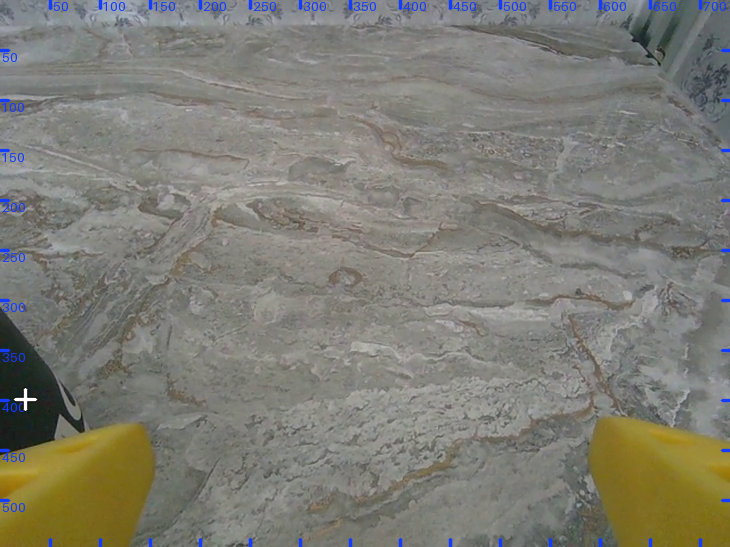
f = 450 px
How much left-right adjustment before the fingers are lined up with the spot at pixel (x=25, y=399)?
8.5 centimetres to the left
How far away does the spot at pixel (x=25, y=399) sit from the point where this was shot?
10.8 centimetres
